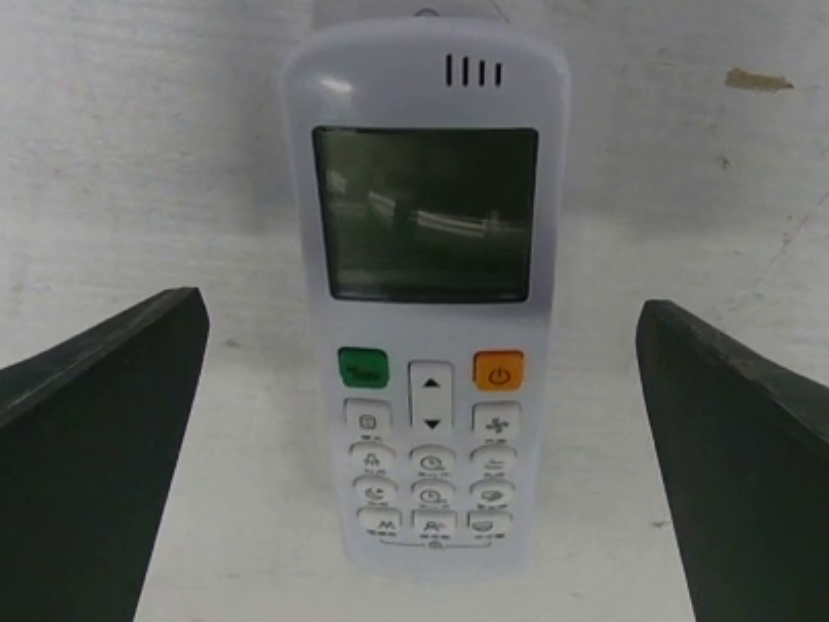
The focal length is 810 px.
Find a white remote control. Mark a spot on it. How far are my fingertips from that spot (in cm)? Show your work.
Where the fingertips would meet: pixel (418, 313), depth ~ 14.9 cm
White remote control: pixel (427, 313), depth ~ 14.9 cm
Forward = object depth - fingertip depth = 14.9 - 14.9 = 0.0 cm
Right of the fingertips ~ 0.2 cm
Down from the fingertips ~ 0.0 cm
Total distance = sqrt(forward**2 + right**2 + down**2) = sqrt(0.0**2 + 0.2**2 + 0.0**2) = 0.2 cm
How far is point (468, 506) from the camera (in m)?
0.183
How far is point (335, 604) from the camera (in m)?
0.247
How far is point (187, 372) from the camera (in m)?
0.142
